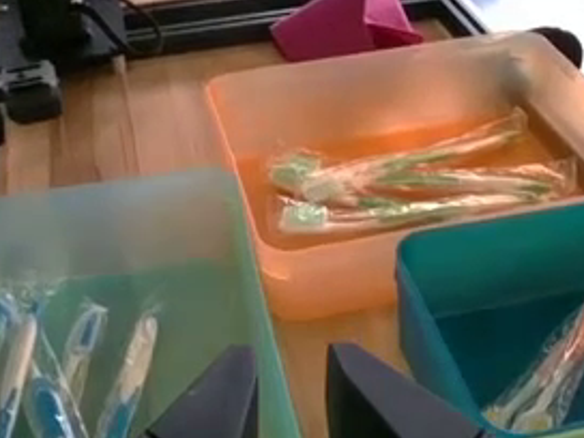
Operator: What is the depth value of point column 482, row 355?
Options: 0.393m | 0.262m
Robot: 0.393m
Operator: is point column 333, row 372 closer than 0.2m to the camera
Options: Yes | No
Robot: Yes
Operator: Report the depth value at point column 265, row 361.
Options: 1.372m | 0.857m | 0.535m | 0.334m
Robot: 0.334m
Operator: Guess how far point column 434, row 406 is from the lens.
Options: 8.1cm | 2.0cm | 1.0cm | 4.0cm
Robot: 8.1cm
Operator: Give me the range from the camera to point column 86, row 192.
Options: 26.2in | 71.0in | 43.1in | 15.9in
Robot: 15.9in
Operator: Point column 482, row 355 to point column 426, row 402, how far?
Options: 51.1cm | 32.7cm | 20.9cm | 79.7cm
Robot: 32.7cm
